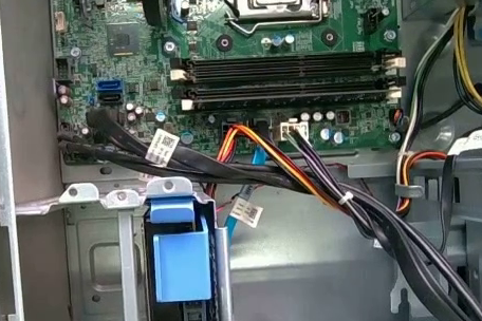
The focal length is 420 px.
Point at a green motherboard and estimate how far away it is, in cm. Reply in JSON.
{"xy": [104, 38], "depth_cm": 29.2}
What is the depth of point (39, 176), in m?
0.241
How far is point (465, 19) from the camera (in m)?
0.283
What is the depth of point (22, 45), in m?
0.224
